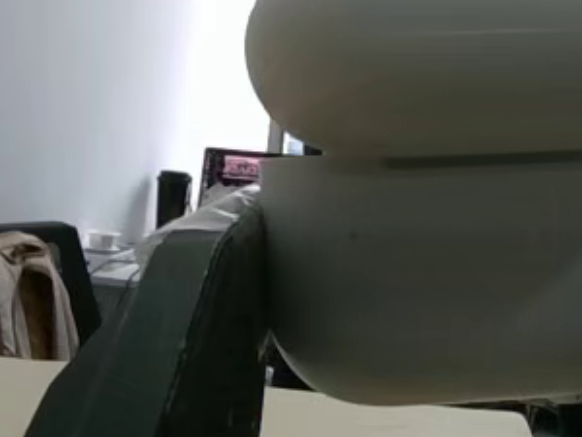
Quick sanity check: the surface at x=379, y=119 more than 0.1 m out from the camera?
Nope
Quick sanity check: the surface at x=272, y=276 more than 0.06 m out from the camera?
Yep
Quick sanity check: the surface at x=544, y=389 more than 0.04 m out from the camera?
Yep
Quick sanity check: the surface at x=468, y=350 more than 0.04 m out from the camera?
Yep
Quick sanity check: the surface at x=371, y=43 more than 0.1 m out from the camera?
Nope
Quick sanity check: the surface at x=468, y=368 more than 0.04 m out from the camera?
Yep
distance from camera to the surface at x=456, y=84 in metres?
0.078
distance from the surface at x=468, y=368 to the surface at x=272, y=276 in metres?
0.027
